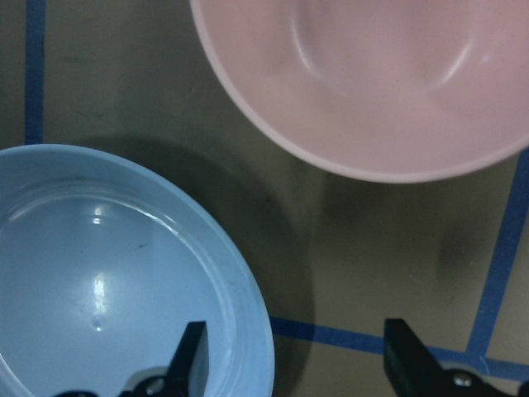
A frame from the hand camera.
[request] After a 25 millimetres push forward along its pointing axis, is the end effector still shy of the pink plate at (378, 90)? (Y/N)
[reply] N
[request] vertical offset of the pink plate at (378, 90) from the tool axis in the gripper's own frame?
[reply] 104 millimetres up.
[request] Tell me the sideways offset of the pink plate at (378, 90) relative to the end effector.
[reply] 36 millimetres to the right.
